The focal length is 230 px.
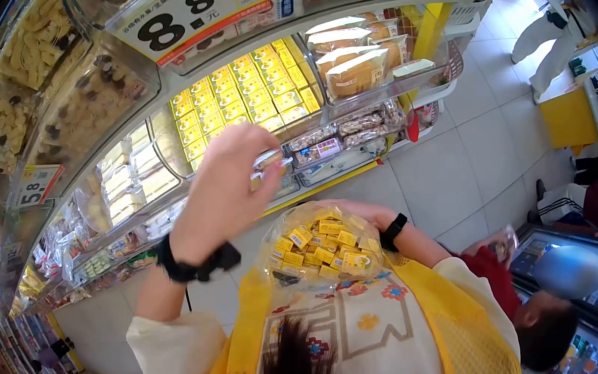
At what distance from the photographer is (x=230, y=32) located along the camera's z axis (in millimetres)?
141

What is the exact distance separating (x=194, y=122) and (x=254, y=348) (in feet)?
1.125

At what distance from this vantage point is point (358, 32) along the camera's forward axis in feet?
0.855

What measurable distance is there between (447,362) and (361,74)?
13.50 inches

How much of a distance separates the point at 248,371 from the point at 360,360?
0.113 meters

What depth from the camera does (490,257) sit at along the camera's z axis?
1.751 ft

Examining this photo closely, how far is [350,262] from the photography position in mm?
280

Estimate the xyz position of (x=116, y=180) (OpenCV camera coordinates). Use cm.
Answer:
(-36.6, -1.9, 35.4)

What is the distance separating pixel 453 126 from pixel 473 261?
112.1 cm

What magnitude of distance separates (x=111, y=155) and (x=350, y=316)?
0.504 m

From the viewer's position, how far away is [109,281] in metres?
0.860

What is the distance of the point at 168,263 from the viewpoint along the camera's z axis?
0.210 m

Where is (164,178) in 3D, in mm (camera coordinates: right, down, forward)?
(-229, -17, 346)

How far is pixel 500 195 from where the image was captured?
1.287m

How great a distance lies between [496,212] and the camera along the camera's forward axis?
4.238 feet

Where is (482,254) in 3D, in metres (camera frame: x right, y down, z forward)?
(0.579, 0.201, 0.528)

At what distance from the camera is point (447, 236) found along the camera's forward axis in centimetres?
134.0
